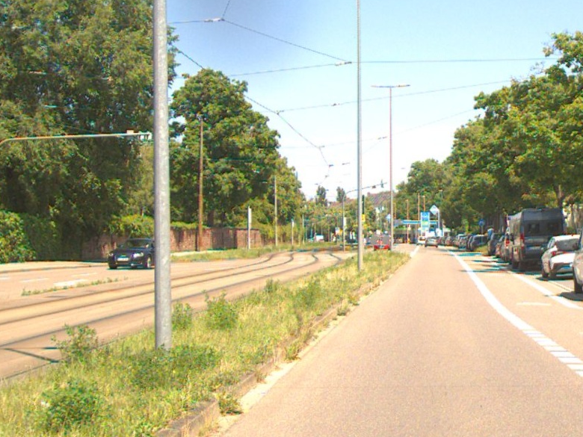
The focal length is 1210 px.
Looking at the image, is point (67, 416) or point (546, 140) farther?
point (546, 140)

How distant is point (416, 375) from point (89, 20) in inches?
1942

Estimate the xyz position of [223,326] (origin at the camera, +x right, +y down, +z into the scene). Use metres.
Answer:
(-0.91, 1.40, 16.67)

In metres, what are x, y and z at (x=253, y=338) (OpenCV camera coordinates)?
(-0.46, 1.43, 15.37)

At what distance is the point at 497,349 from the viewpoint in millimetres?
15879

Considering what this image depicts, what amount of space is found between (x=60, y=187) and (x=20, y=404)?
5313 centimetres

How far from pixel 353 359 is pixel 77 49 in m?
49.4

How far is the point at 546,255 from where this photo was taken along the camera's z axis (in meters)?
42.4

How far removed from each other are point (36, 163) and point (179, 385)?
166ft

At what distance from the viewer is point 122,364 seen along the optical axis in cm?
1211

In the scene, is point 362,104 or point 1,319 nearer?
point 1,319

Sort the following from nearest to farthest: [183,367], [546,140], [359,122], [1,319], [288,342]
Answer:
[183,367]
[288,342]
[1,319]
[359,122]
[546,140]

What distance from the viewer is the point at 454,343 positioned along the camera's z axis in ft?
54.8

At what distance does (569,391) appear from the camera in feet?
38.6

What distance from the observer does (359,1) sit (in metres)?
42.4

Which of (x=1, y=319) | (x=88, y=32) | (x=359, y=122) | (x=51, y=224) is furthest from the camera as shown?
(x=51, y=224)

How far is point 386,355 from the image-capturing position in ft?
49.9

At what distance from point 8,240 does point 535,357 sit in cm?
4656

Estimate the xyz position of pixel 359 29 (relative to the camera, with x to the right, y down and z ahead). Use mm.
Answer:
(2370, -6309, 42334)

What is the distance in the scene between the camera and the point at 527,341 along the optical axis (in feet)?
55.9

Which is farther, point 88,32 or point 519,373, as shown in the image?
point 88,32

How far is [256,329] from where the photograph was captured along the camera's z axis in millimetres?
16617

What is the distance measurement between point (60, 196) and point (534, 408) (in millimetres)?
56308
